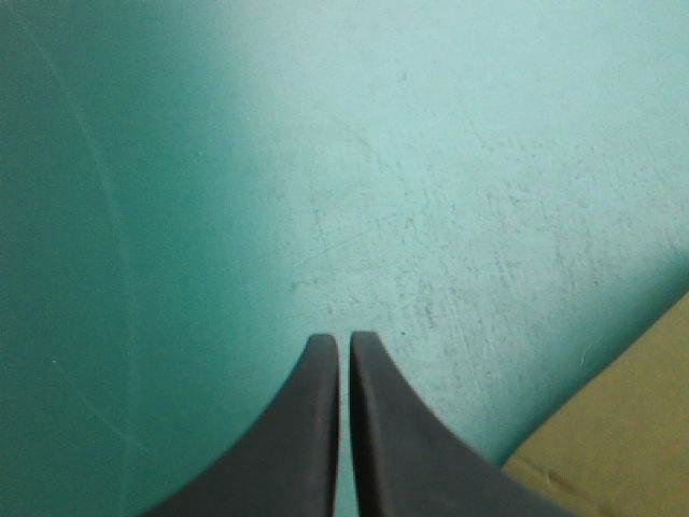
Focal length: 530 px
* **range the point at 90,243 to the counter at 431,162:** 286 mm.
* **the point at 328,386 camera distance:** 92 mm.
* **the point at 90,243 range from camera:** 417 mm.
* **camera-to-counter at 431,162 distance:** 464 mm.
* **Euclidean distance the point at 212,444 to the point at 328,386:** 319 mm.
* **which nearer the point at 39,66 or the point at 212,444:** The point at 212,444.
